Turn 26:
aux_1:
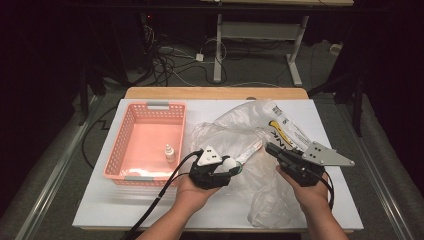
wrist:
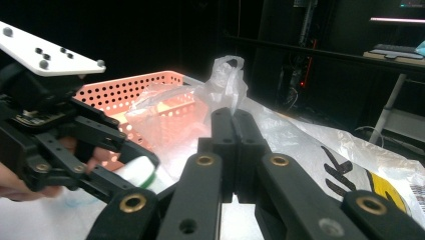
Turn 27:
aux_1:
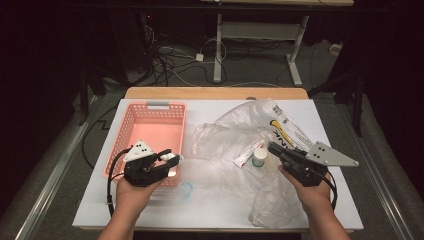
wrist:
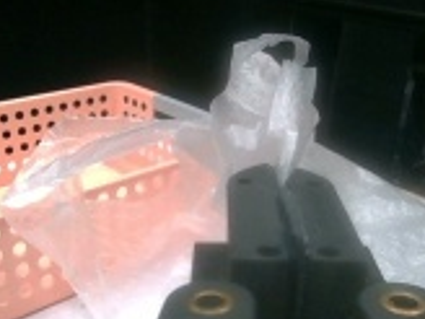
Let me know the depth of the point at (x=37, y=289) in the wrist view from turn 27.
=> 36.3 centimetres
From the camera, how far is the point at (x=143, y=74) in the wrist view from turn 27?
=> 154.3 centimetres
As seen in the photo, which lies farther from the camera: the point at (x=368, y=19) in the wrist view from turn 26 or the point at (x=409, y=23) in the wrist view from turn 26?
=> the point at (x=368, y=19) in the wrist view from turn 26
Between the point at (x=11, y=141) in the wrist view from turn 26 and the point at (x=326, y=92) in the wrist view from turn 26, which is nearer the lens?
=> the point at (x=11, y=141) in the wrist view from turn 26
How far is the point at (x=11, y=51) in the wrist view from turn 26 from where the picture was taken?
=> 14.1 centimetres
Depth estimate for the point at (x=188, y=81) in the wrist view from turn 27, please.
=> 160.4 centimetres
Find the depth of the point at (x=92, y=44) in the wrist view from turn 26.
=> 103.3 centimetres
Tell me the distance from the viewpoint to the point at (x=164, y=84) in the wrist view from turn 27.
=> 160.6 centimetres
